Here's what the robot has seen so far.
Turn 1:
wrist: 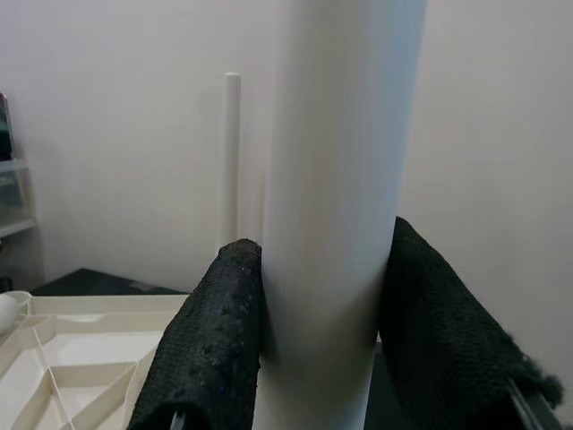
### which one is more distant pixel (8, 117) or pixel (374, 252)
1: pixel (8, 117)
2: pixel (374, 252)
1: pixel (8, 117)

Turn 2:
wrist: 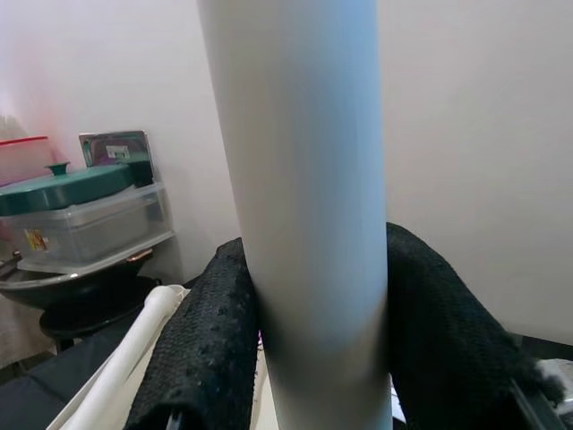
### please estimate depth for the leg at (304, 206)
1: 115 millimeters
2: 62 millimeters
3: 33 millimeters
2: 62 millimeters

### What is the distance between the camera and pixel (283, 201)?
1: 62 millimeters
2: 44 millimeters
1: 62 millimeters

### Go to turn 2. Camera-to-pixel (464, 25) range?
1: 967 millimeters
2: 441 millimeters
2: 441 millimeters

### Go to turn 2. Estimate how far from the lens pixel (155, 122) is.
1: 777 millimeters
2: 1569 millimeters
1: 777 millimeters

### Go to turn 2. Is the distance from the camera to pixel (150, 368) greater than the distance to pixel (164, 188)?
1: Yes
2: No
2: No

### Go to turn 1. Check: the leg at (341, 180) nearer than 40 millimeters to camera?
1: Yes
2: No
2: No

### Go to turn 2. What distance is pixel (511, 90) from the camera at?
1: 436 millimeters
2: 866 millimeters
1: 436 millimeters

